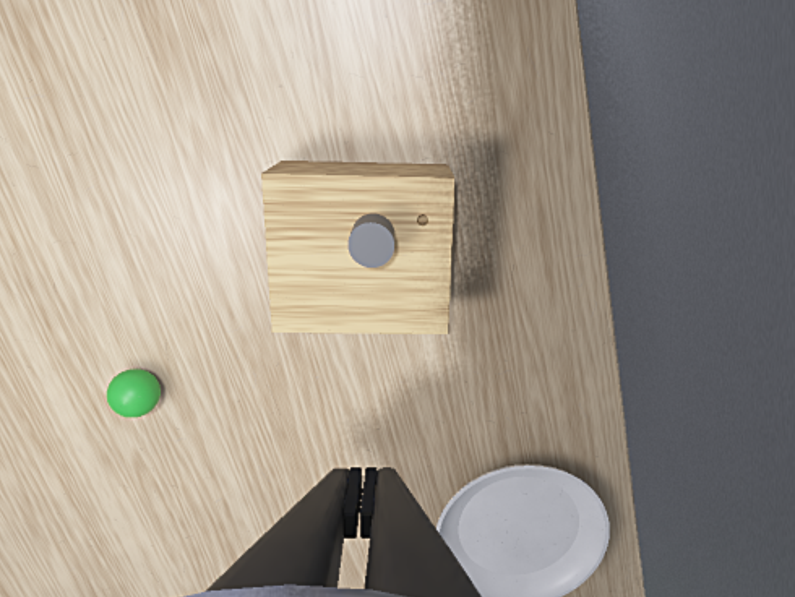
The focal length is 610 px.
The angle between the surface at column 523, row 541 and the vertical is 90 degrees.
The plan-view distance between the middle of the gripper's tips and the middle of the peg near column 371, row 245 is 23 mm.
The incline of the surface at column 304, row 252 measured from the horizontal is 0 degrees.
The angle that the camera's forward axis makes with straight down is 20 degrees.
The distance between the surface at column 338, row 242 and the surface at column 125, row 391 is 219 mm.
